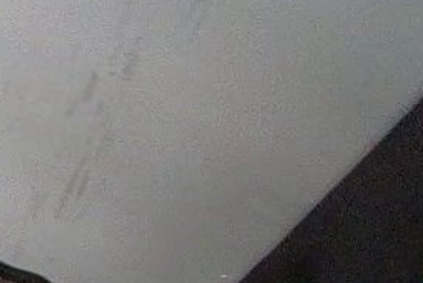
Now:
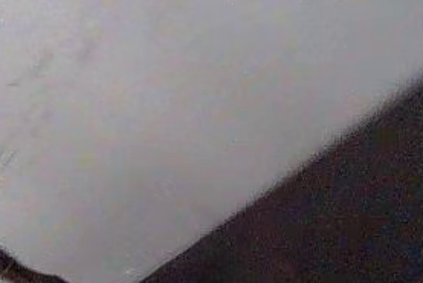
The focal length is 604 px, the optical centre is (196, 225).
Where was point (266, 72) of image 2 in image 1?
[320, 48]
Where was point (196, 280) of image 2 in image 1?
[287, 278]
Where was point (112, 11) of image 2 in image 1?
[146, 20]
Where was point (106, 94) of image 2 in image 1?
[159, 104]
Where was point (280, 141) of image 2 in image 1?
[351, 117]
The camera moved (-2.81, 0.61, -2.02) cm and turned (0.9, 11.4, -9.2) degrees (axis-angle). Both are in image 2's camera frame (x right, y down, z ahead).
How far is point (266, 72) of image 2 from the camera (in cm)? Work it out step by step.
Match in image 1: (320, 48)
Lens distortion: small
With the camera's turn undone = (320, 48) rotated by (-0.9, -11.4, 9.2) degrees = (223, 74)
Parallax in x = 223 - 266 = -43 px
Pixels from centre = 223 - 196 = 27 px
Depth = (focal length × move right - pixels from centre × move ahead) / parallax = (604 × (-2.81) - 27 × (-2.02)) / (-43) = (-1697.24 - (-54.54)) / (-43) = -1642.7 / (-43) = 38.2 cm
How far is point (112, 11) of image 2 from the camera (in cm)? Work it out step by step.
Match in image 1: (146, 20)
Lens distortion: small
With the camera's turn undone = (146, 20) rotated by (-0.9, -11.4, 9.2) degrees = (57, 9)
Parallax in x = 57 - 112 = -55 px
Pixels from centre = 57 - 196 = -139 px
Depth = (focal length × move right - pixels from centre × move ahead) / parallax = (604 × (-2.81) - (-139) × (-2.02)) / (-55) = (-1697.24 - 280.78) / (-55) = -1978.02 / (-55) = 36.0 cm
